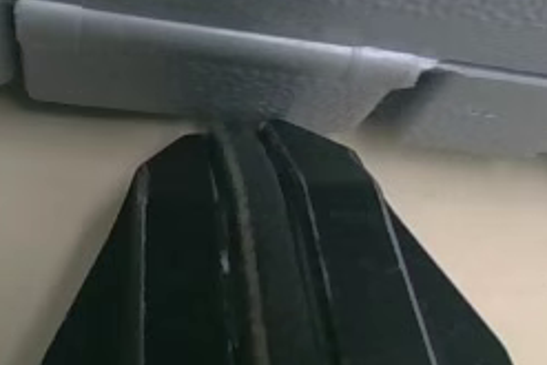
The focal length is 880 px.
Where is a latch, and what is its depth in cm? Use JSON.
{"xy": [213, 58], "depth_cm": 8.0}
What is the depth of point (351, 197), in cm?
7.2
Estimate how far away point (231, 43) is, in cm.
8.0
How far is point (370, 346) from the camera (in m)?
0.060
